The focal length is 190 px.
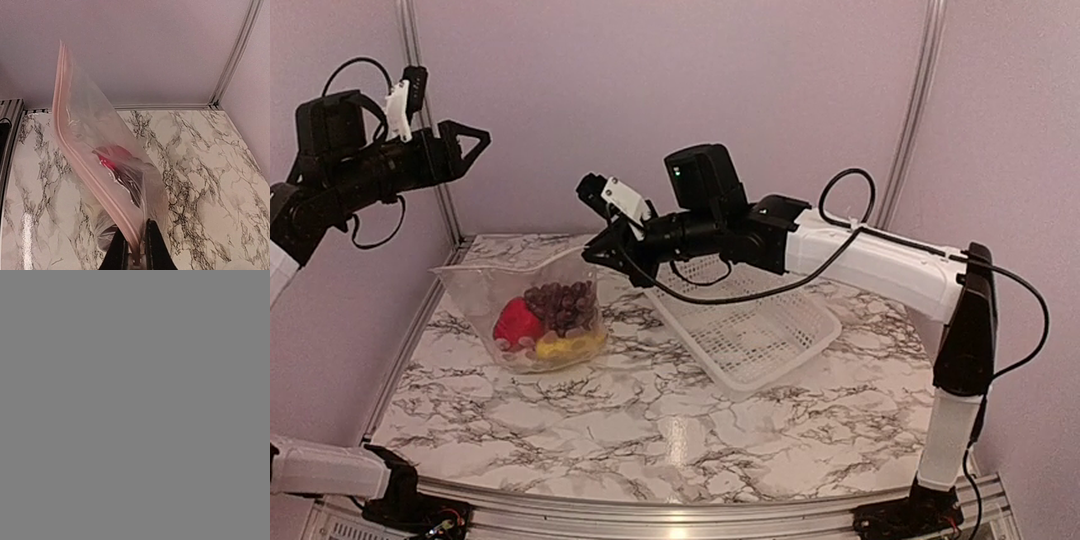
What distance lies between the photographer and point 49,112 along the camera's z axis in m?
0.553

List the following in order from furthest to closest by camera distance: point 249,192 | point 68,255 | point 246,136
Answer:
point 246,136, point 249,192, point 68,255

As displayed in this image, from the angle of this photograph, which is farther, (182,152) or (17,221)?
(182,152)

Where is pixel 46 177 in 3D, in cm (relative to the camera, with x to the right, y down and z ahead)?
(-20.3, 9.8, 40.9)

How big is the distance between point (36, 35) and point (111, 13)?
0.214 meters

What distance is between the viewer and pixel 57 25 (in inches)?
17.09

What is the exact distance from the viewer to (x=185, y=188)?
44.4 centimetres

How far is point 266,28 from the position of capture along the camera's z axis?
1.464 ft

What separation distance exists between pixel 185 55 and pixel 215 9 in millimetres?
179

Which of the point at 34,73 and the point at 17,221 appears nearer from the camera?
the point at 17,221

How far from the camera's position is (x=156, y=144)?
524mm

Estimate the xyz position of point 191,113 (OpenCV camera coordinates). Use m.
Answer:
(0.192, -0.071, 0.638)

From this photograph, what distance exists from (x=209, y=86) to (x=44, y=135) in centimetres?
59.2

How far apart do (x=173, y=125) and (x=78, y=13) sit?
42.2 cm

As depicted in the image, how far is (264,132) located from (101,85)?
1.781 ft

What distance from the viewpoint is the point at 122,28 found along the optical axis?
479 millimetres

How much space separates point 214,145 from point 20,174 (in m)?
0.538

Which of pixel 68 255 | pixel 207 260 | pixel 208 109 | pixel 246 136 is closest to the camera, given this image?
pixel 68 255

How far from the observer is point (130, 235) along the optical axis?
0.076 metres

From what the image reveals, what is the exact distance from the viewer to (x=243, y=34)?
1.702ft

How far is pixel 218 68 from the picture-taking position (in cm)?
62.7

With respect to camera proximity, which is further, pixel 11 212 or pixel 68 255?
pixel 11 212

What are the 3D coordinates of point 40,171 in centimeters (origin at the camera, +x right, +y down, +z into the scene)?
(-22.2, 8.6, 41.7)
